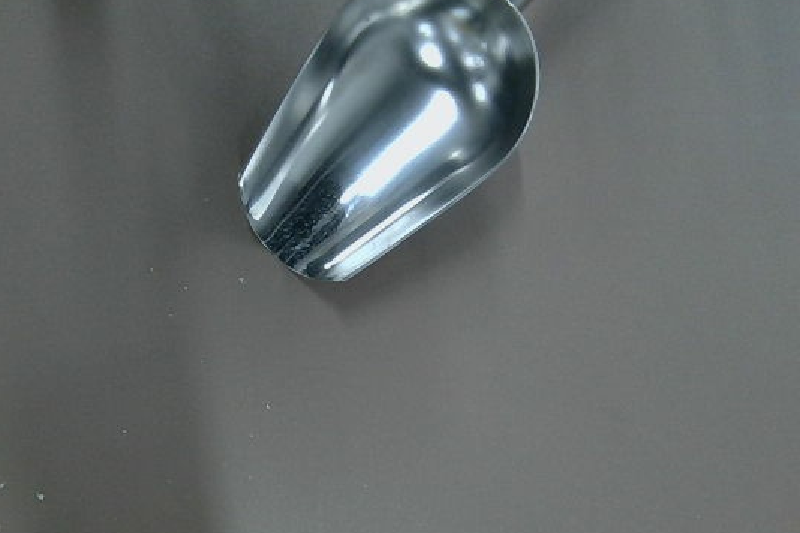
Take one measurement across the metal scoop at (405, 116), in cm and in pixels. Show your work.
True size ≈ 9.6 cm
Endpoints: (314, 50), (487, 176)
Size in pixels = sqrt((487 - 314)^2 + (176 - 50)^2) = 214 px
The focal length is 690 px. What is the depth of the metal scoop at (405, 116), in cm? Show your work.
Depth = focal length * true size / size in pixels = 690 * 9.6 / 214 = 31.0 cm
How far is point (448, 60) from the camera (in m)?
0.31
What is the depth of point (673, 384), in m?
0.34
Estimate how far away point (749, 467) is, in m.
0.34
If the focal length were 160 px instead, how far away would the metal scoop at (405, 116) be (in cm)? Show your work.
Depth = focal length * true size / size in pixels = 160 * 9.6 / 214 = 7.2 cm
